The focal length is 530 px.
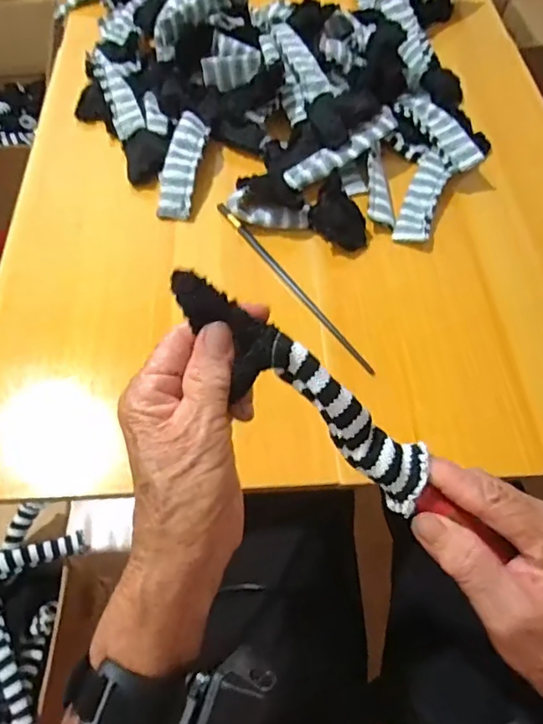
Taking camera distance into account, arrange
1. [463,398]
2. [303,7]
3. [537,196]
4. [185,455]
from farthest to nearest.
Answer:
[303,7]
[537,196]
[463,398]
[185,455]

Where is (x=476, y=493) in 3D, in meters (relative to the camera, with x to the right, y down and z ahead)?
(0.102, 0.065, 0.264)

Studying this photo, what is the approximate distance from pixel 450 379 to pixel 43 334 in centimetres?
35.2

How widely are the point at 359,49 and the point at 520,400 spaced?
445mm

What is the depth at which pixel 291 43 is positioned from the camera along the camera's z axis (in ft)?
1.934

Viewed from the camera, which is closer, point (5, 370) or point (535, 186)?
point (5, 370)

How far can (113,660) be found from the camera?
24.2 cm

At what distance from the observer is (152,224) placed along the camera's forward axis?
1.744ft

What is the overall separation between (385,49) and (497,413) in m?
0.411

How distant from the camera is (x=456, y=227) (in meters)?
0.531

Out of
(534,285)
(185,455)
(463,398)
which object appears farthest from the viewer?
(534,285)

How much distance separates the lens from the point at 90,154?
0.594 meters

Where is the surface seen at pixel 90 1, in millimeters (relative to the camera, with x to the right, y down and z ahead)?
(-254, -506, 746)

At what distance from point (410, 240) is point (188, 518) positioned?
37.1cm

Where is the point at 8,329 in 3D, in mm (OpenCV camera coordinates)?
(-232, -28, 466)

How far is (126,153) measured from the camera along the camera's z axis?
22.87 inches

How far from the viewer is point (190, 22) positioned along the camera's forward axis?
0.581m

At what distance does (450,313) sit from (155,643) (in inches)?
14.15

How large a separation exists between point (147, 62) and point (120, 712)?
66.6 centimetres

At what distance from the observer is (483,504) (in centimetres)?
26.3

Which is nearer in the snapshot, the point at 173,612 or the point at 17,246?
the point at 173,612

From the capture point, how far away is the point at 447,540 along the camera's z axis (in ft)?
0.879

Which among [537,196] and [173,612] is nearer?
[173,612]
